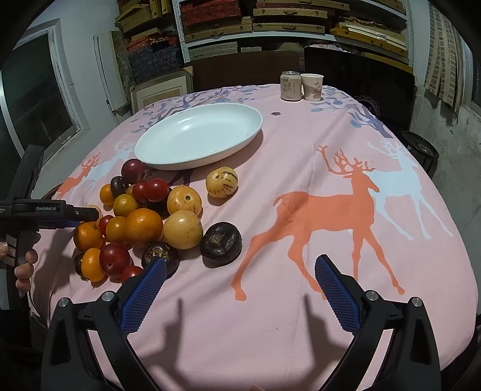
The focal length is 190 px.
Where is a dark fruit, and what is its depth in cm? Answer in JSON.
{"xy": [221, 243], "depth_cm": 16.9}
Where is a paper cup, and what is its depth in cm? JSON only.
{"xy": [311, 80], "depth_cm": 42.8}
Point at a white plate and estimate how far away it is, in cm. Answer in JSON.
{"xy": [197, 136], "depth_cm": 35.9}
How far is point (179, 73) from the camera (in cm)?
116.1
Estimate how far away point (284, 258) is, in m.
0.17
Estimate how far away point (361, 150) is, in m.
0.27
